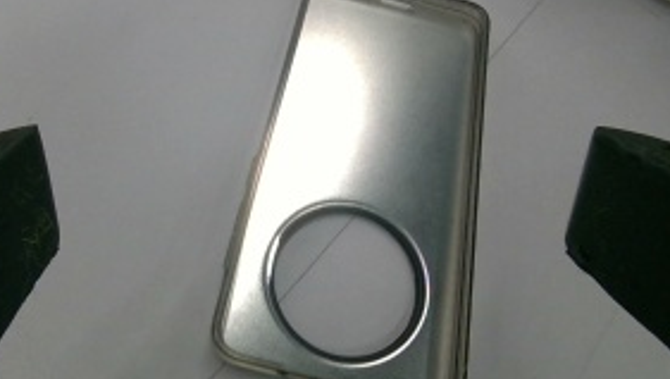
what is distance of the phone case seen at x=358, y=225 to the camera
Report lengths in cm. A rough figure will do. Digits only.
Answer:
19
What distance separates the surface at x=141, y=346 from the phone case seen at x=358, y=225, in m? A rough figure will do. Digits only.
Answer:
0.08
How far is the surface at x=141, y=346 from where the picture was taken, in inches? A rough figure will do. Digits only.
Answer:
6
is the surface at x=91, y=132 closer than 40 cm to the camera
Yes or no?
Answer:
Yes
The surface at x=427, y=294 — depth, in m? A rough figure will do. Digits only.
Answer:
0.18
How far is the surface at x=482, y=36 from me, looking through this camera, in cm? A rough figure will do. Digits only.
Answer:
23
